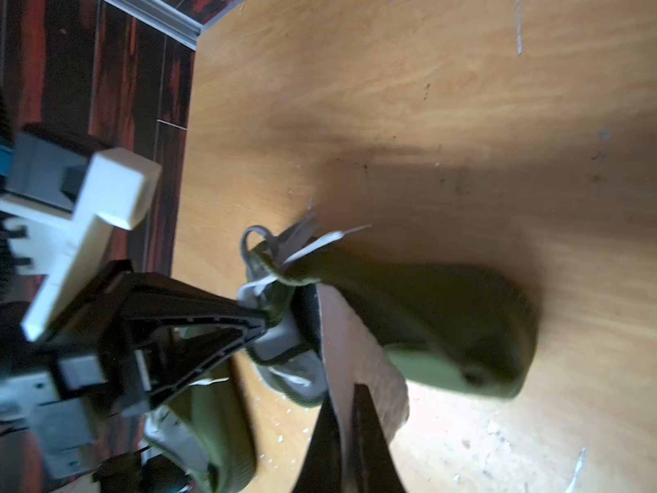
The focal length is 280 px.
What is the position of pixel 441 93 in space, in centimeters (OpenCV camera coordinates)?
(8.6, -10.8, 20.5)

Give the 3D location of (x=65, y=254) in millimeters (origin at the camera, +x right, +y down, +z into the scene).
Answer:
(-124, 4, 134)

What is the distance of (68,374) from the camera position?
0.427 ft

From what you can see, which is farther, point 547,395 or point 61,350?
point 547,395

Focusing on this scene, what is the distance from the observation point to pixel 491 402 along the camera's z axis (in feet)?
0.573

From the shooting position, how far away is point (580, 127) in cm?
14.8

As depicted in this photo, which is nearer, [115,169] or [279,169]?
[115,169]

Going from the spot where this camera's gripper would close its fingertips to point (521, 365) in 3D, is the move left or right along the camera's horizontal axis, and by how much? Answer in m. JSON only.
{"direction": "right", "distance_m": 0.106}

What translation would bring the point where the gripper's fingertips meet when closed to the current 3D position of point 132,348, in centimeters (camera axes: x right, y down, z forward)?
(-10.9, 0.1, 5.8)

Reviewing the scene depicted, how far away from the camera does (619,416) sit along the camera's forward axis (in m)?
0.134

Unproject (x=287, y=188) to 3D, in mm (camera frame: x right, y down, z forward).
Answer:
(-49, -66, 340)

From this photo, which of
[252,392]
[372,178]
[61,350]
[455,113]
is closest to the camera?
[61,350]

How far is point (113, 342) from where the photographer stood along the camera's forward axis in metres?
0.145

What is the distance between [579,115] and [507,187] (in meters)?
0.048

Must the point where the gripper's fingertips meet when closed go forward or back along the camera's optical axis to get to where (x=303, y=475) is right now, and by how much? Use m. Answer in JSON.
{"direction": "back", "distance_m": 0.031}

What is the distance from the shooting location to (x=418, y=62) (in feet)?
0.720

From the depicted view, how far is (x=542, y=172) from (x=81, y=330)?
0.839 ft

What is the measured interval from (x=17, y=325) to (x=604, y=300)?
0.292 metres

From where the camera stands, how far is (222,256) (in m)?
0.460

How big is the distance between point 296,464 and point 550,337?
29.0cm

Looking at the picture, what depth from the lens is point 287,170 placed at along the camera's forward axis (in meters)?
0.339

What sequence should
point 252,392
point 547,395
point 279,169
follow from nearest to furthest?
point 547,395 < point 279,169 < point 252,392

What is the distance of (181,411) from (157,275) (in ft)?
0.924

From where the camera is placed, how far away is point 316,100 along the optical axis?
1.002ft

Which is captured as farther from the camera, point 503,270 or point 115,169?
point 503,270

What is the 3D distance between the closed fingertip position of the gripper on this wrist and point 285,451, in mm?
295

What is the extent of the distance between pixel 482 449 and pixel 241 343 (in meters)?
0.171
